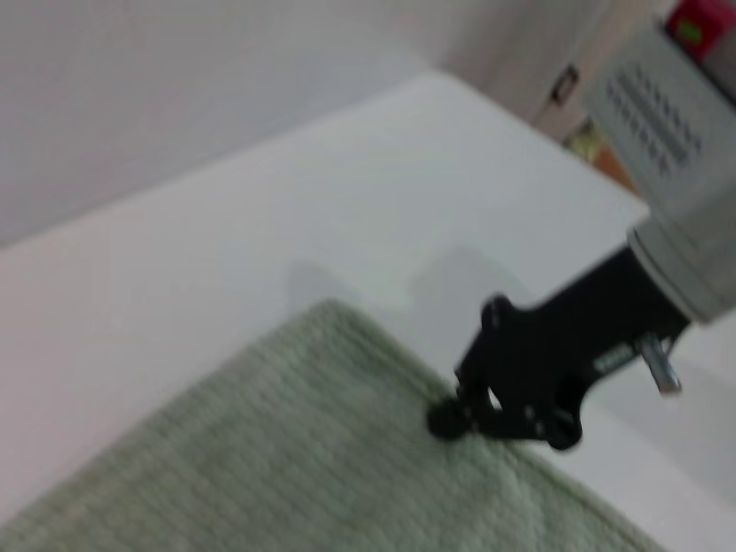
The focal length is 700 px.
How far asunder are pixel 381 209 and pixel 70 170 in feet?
0.722

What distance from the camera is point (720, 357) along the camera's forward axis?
552 millimetres

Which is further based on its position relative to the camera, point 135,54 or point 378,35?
point 378,35

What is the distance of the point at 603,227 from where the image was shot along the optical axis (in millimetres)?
631

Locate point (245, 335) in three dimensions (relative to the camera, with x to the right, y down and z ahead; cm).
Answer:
(-6.3, 3.1, 38.5)

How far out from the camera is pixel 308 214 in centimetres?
48.5

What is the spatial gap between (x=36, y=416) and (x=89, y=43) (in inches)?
7.03

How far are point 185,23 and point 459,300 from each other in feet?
0.795

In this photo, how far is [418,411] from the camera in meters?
0.390

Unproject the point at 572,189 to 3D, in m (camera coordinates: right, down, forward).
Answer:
(0.199, -0.085, 0.662)

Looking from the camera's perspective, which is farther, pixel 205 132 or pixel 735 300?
pixel 205 132

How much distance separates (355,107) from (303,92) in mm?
96

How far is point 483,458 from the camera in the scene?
1.258ft

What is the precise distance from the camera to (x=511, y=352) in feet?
1.065

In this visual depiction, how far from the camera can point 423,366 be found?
412 mm

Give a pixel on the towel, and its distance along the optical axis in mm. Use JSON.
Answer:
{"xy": [288, 459], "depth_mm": 338}

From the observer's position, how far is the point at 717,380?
52.8 cm

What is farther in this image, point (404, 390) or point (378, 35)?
point (378, 35)
